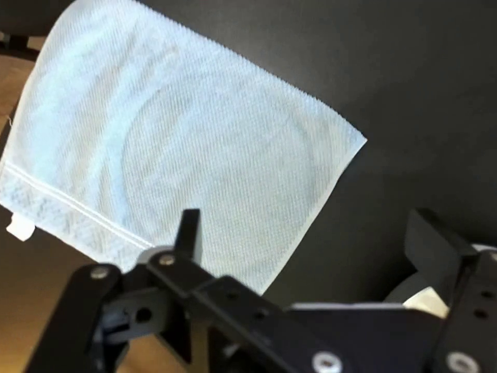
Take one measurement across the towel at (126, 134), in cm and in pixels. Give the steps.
Physical span ≈ 42.0 cm
Edge pixels: (28, 79), (303, 234)
Apparent span = sqrt((303 - 28)^2 + (234 - 79)^2) = 316 px
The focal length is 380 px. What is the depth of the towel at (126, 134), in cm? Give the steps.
Depth = focal length * physical span / apparent span = 380 * 42.0 / 316 = 50.5 cm
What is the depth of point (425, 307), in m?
0.400
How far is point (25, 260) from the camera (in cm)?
57.7
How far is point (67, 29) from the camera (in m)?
0.495
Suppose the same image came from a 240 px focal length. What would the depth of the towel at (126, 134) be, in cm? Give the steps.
Depth = focal length * physical span / apparent span = 240 * 42.0 / 316 = 31.9 cm
